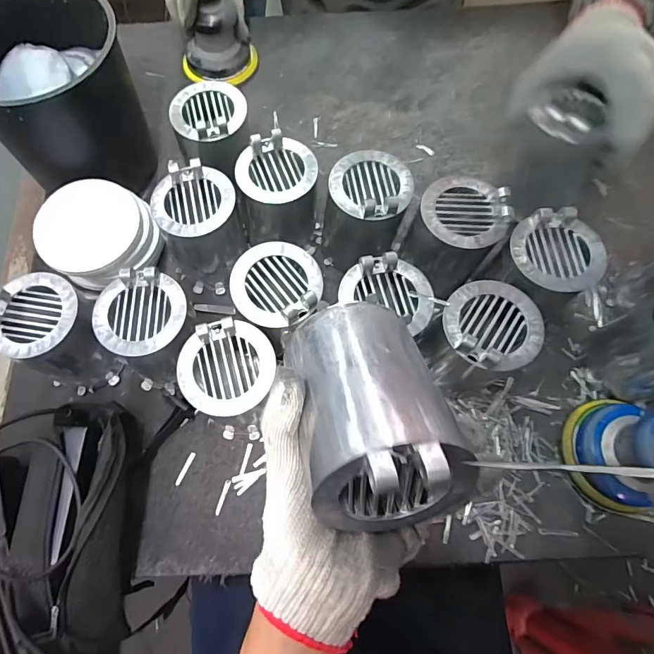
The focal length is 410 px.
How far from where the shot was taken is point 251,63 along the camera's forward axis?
0.651 m

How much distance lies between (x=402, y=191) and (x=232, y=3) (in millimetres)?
415

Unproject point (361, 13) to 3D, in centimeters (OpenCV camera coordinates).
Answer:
(5.0, -52.2, 73.1)

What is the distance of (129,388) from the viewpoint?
1.471ft

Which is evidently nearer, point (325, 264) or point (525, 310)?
point (525, 310)

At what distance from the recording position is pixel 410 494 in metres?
0.233

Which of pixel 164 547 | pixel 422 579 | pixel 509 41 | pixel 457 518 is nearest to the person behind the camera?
pixel 164 547

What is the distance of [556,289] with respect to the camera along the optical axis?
0.411 meters

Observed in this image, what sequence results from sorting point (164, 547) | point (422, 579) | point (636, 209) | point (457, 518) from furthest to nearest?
point (636, 209), point (422, 579), point (457, 518), point (164, 547)

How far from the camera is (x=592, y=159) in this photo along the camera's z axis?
0.471 meters

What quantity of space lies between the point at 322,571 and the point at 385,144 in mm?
560

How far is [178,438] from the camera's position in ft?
1.418

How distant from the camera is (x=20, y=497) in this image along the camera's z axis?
345 mm

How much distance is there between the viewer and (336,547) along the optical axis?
243 mm

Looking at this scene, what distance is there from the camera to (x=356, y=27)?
0.711 meters

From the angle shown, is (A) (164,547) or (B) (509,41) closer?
(A) (164,547)

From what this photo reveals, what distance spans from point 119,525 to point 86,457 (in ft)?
0.251

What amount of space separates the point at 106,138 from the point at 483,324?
0.483m

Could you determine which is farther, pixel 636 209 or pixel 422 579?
pixel 636 209

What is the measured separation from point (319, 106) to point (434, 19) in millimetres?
281

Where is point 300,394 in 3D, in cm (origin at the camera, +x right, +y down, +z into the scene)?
(-1.6, 3.9, 23.0)

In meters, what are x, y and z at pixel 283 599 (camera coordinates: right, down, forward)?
(-0.027, 0.161, 0.231)

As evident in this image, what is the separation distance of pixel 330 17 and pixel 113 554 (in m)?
0.829
